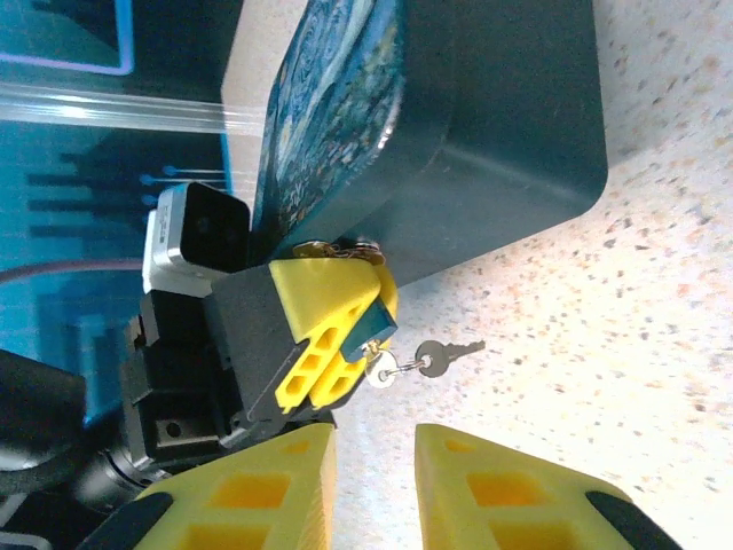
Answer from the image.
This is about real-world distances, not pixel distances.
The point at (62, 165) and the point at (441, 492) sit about eighty-six centimetres from each other.
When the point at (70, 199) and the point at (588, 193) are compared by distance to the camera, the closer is the point at (588, 193).
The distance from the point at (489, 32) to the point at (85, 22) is seventy centimetres.
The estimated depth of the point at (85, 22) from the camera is sixty-one centimetres.
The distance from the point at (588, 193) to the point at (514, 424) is twelve centimetres.
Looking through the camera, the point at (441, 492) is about six centimetres away.
